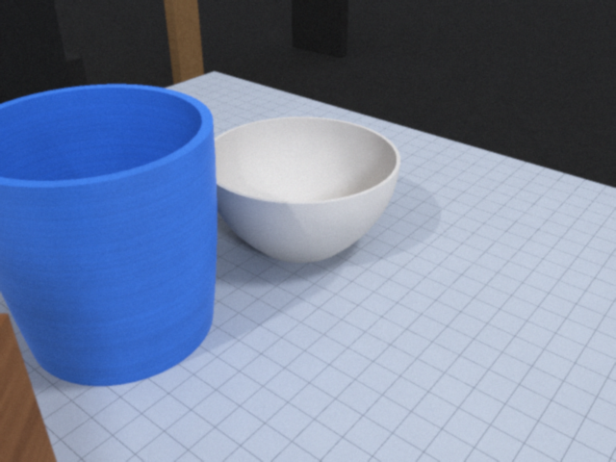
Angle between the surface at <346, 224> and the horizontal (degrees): 74
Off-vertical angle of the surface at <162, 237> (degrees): 3
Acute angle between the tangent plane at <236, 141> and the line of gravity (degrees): 7
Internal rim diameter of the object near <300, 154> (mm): 80
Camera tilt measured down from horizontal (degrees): 32
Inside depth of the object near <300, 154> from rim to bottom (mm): 37
